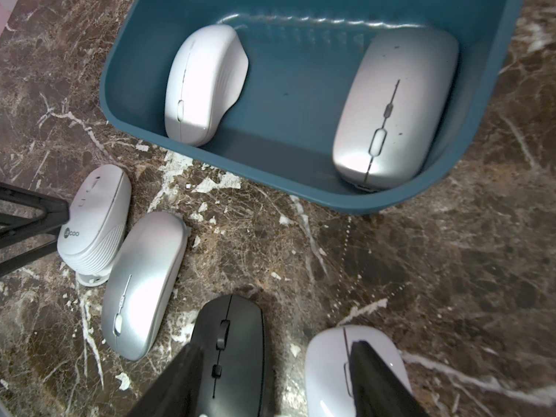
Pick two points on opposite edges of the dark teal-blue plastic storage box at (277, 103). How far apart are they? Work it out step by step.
True span ≈ 23.2 cm
Opposite edges: (100, 103), (486, 103)
Span in the image = 486 − 100 = 386 px
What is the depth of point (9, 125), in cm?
35.5
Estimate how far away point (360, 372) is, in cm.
8.3
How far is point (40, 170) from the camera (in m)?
0.308
